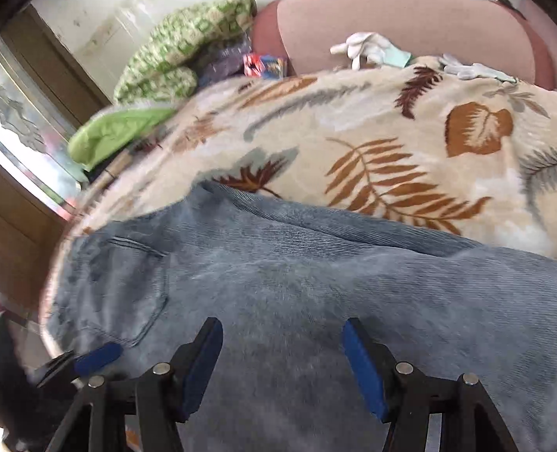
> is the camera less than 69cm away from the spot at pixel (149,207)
Yes.
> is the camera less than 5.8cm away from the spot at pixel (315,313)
No.
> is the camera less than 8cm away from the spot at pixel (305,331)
No.
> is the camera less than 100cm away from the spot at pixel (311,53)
Yes.
